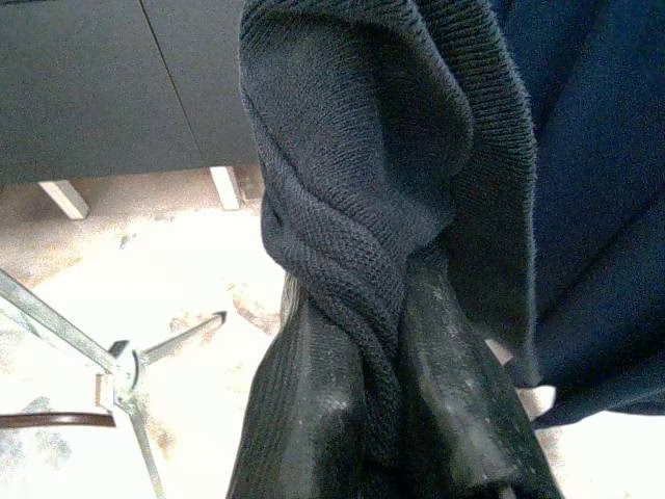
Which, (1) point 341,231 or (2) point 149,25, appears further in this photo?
(2) point 149,25

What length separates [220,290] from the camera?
0.875 m

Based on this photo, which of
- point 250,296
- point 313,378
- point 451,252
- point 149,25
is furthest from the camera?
point 250,296

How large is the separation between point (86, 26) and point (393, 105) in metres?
0.684

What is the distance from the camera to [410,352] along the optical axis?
6.1 centimetres

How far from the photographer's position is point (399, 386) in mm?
63

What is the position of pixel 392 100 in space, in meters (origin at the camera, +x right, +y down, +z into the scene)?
(0.010, -0.026, 0.073)

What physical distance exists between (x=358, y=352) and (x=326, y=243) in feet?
0.055

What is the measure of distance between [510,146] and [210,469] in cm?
75.3

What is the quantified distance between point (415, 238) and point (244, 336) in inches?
30.83

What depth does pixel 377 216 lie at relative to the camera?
0.226ft

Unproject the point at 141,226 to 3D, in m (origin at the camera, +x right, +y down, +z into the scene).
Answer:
(-0.463, -0.053, 0.987)

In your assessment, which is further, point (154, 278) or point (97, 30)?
point (154, 278)

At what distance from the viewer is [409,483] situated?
60 mm

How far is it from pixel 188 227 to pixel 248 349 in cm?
34.9

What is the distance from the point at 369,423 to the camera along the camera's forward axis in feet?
0.203

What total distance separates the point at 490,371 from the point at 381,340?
1.6 cm

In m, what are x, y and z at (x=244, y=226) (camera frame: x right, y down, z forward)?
(-0.214, -0.051, 0.969)

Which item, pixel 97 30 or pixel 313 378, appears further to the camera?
pixel 97 30

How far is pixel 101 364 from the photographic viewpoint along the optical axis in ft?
1.386

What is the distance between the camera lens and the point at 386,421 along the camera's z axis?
6.3cm

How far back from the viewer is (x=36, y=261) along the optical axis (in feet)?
3.092

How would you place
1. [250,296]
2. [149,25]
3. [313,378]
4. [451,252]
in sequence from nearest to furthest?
[313,378] < [451,252] < [149,25] < [250,296]
